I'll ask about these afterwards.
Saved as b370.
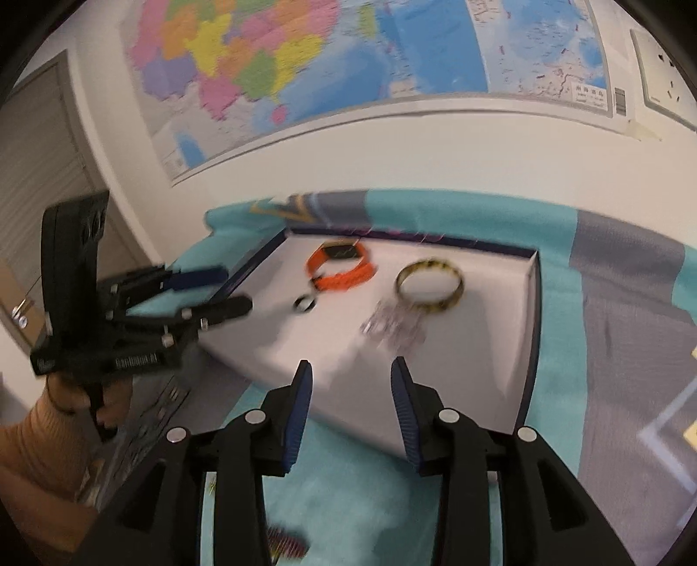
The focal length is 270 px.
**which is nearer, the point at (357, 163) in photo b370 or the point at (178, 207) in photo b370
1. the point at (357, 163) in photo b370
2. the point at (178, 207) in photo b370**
1

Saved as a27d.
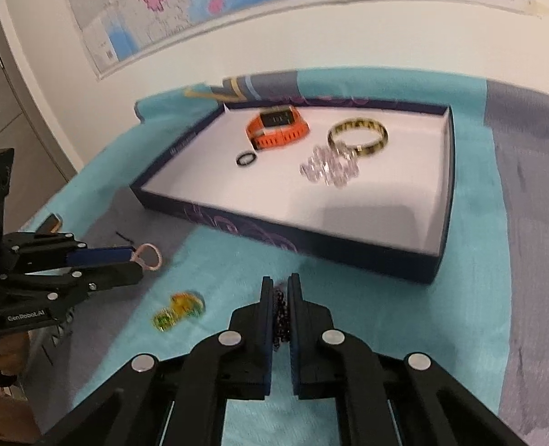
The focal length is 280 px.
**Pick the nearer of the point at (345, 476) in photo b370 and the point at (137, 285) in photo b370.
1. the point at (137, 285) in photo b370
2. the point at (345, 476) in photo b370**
2

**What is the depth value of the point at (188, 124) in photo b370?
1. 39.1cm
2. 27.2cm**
1

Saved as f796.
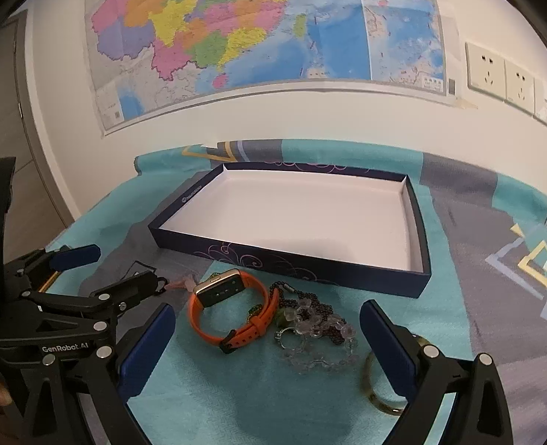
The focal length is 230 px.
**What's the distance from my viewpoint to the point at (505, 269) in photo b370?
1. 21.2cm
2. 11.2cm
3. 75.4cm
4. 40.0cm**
1

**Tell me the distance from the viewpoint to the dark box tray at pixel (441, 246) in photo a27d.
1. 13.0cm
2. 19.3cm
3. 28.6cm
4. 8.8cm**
1

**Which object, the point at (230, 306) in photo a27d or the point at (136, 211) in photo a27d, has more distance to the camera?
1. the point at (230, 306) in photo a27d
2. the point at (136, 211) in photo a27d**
2

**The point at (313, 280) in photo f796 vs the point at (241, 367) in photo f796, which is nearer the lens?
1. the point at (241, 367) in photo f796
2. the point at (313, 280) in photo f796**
1

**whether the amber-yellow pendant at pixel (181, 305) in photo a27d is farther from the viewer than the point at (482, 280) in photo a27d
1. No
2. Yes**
2

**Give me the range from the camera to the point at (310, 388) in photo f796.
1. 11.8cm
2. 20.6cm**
1

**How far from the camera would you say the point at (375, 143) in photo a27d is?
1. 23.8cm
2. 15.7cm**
1

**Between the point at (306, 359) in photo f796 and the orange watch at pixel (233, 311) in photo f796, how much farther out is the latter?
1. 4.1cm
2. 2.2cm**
1

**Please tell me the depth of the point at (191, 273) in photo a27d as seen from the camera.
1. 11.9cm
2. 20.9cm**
2

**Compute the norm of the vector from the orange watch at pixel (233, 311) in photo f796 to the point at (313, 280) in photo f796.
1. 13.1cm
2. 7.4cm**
2

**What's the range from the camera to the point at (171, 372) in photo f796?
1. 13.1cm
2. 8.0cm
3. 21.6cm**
1

